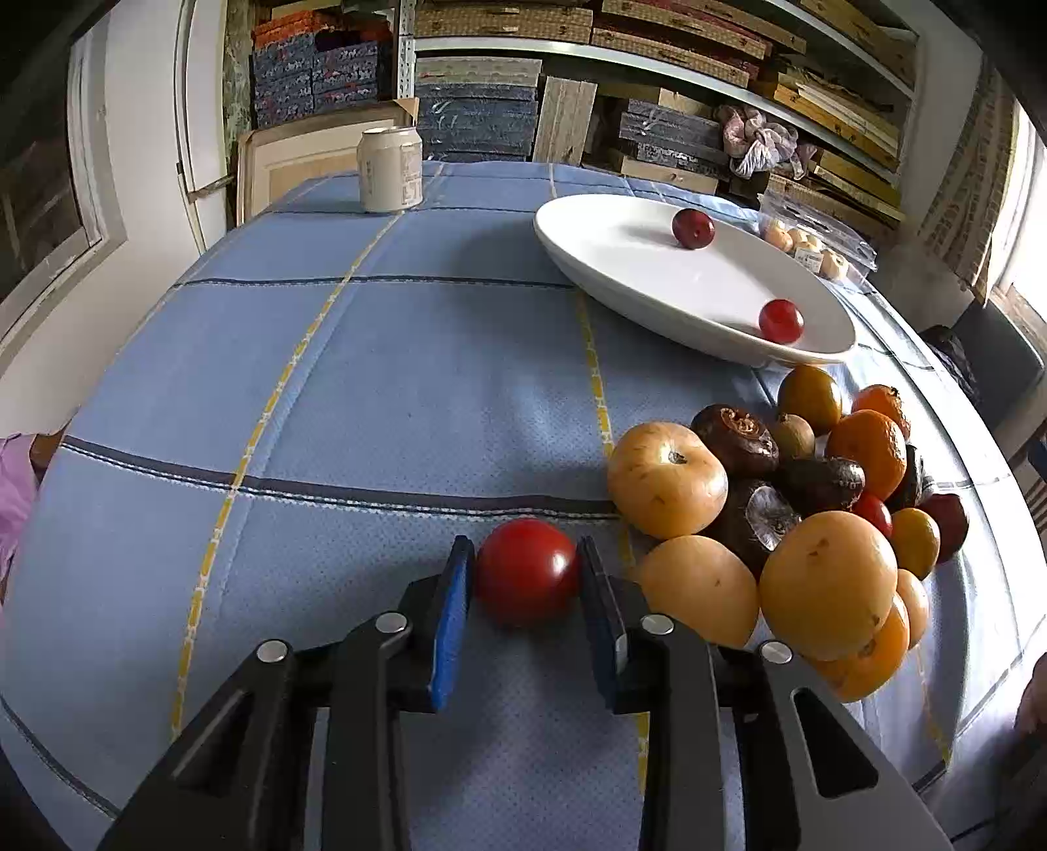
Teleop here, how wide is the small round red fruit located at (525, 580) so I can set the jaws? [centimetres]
It measures about 2.8 cm.

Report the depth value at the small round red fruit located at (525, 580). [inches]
I'd say 4.0 in.

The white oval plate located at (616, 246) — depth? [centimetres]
Close to 29.4 cm.

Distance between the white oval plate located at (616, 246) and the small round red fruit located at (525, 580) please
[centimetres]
approx 28.5 cm

